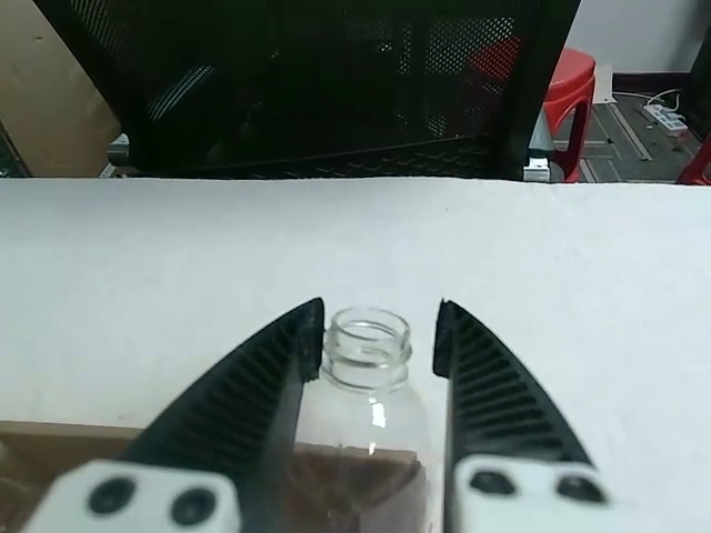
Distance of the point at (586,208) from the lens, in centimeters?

35

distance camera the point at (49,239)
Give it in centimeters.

34

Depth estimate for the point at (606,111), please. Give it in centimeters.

197

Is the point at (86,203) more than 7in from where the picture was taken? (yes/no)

yes

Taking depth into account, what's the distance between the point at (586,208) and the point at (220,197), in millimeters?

263

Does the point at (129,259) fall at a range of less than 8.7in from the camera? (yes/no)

no

